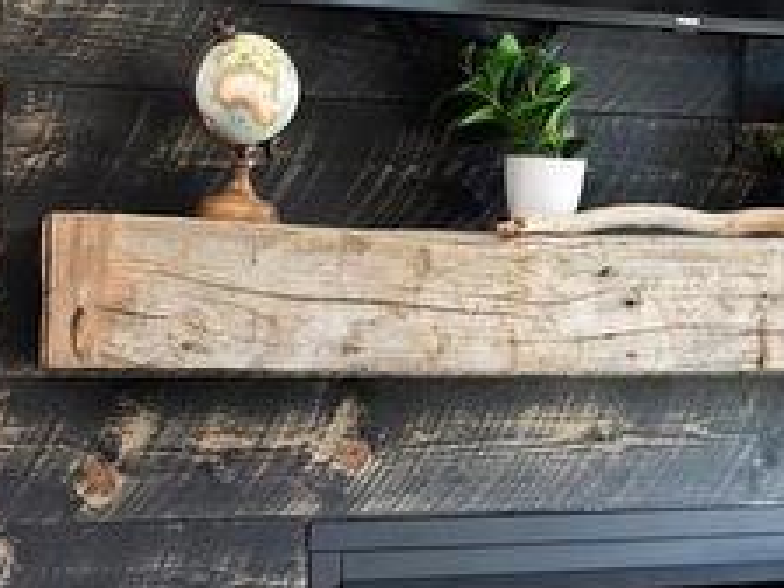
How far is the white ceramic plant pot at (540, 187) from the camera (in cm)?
298.8
